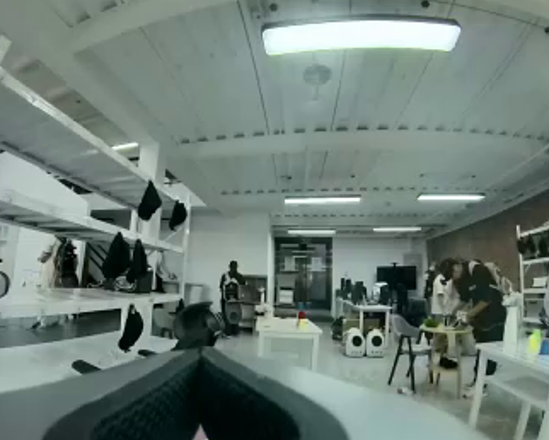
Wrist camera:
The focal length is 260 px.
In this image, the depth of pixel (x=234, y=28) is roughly 1.58 m.
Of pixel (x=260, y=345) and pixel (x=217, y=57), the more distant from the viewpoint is pixel (x=260, y=345).
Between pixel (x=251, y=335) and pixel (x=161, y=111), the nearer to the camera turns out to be pixel (x=161, y=111).
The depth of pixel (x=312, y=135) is 2.99 m.
